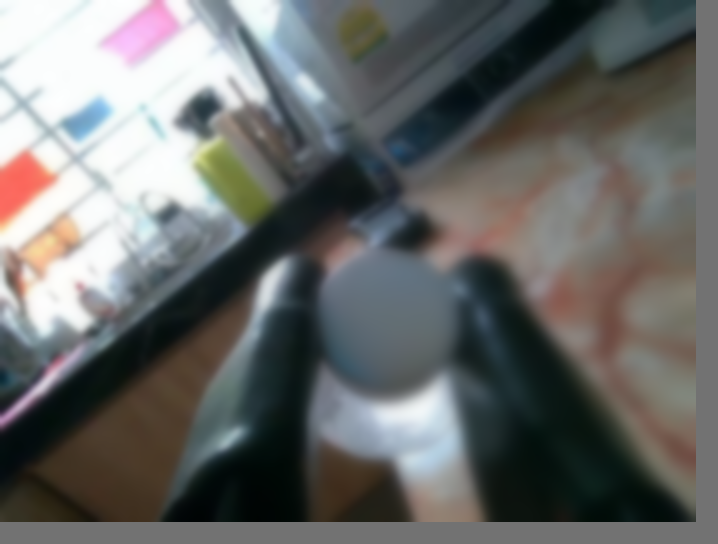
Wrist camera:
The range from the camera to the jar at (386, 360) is 8 cm.
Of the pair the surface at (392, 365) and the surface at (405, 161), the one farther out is the surface at (405, 161).
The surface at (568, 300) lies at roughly 31 cm from the camera.
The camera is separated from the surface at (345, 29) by 81 cm.
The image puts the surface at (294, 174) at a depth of 105 cm.
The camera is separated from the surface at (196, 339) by 102 cm.
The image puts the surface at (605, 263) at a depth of 32 cm.
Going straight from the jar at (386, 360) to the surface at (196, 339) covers 102 cm.
